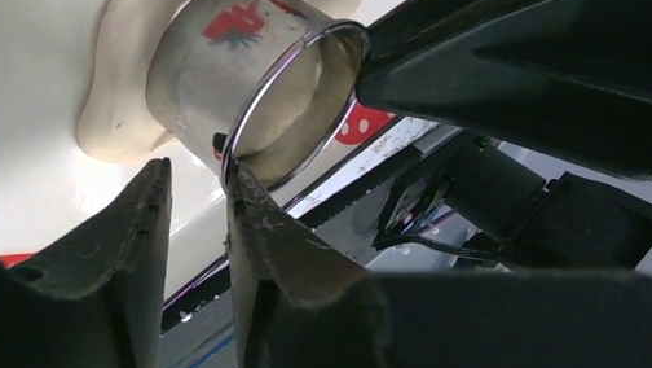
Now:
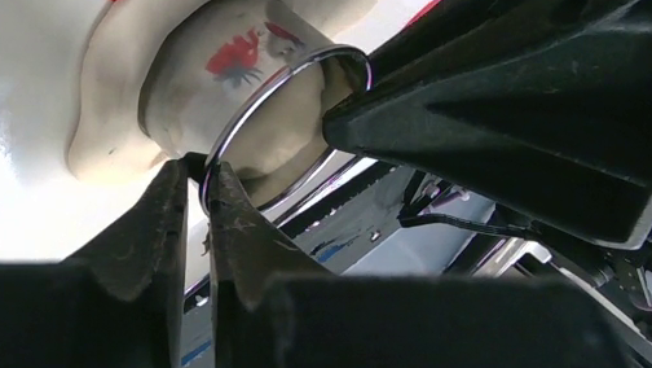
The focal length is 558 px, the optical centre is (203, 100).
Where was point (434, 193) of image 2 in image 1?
[407, 219]
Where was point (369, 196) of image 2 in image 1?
[346, 218]
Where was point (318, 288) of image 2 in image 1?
on the gripper
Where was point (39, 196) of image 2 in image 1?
[46, 170]
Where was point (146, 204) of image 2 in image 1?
on the gripper
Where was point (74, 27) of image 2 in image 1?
out of view
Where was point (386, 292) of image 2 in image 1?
on the gripper
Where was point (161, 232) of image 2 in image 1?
on the gripper
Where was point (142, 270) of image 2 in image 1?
on the gripper
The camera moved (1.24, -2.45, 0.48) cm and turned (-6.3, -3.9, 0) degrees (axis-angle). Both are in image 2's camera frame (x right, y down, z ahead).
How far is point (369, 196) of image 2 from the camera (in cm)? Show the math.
Same point in image 1: (346, 218)
Lens distortion: small
With the camera's turn undone = (346, 218) rotated by (6.3, 3.9, 0) degrees = (384, 157)
Disparity in y = 157 − 196 = -39 px
Pixels from centre = 157 − 100 = 57 px
Depth = (focal length × move down − pixels from centre × move ahead) / disparity = (558 × (-2.45) − 57 × 0.48) / (-39) = (-1367.1 − 27.36) / (-39) = -1394.46 / (-39) = 35.8 cm
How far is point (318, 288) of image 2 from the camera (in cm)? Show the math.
Same point in image 1: it moves with the camera, so can't triangulate
Depth by eye ≈ 3.3 cm
